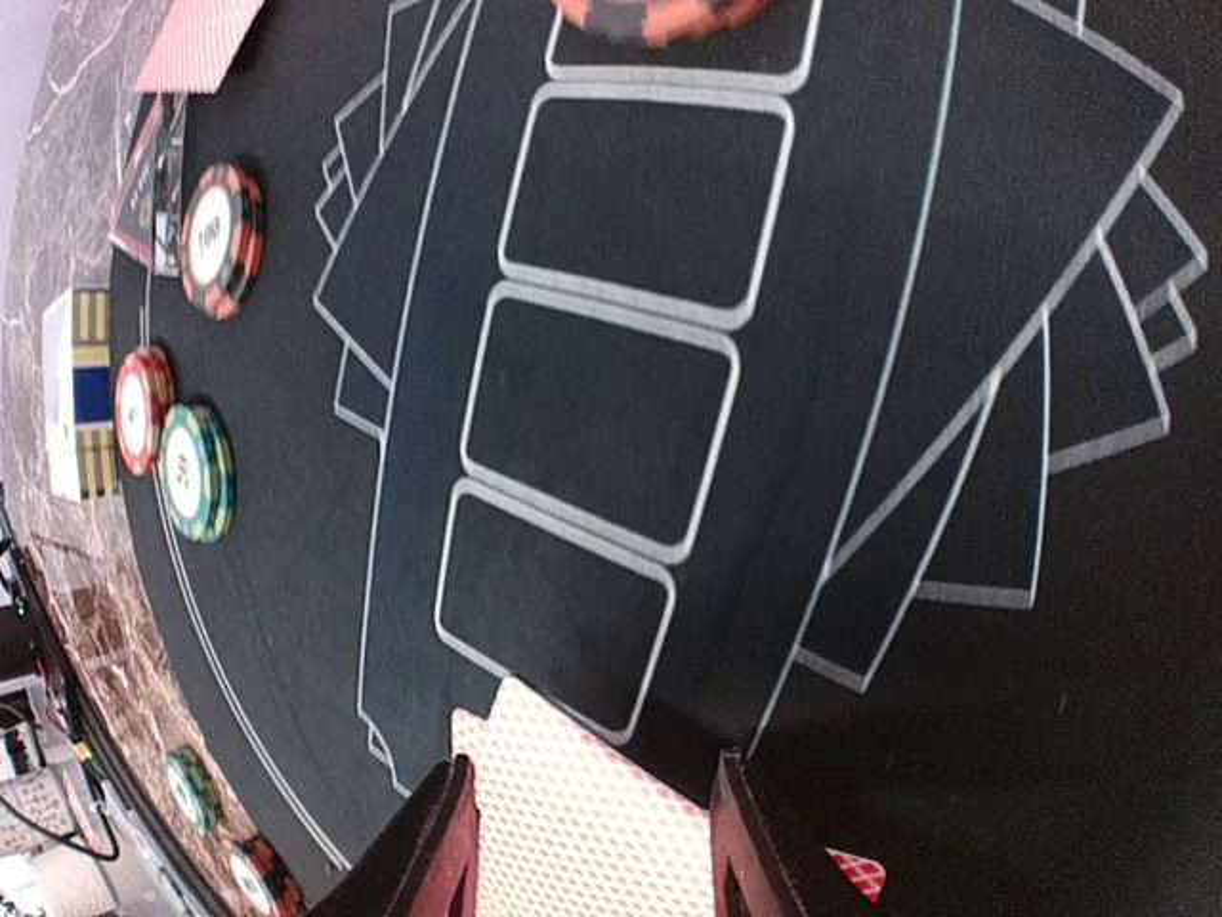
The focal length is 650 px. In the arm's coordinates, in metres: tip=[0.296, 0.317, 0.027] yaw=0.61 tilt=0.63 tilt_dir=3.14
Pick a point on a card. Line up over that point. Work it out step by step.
Card: pixel (573, 822)
Where the gripper would land: (631, 758)
Gap right in the image ≈ -0.012 m
Gap up in the image ≈ -0.019 m
Image right, in the arm's axes = (cos(yaw), sin(yaw)) = (cos(0.61), sin(0.61)) = (0.820, 0.573)
Image up, in the arm's axes = (-sin(yaw), cos(yaw)) = (-0.573, 0.820)
Move = gap right × image right + gap up × image up = -0.012 × (0.820, 0.573) + (-0.019) × (-0.573, 0.820) = (0.001, -0.022) m
Goal = tip + move = (0.296, 0.317) + (0.001, -0.022) = (0.297, 0.295) m
Length of the move = √(0.001² + (-0.022)²) = 0.022 m
Lined up to begin with (within 0.02 m)? 0.022 ≥ 0.02, so no
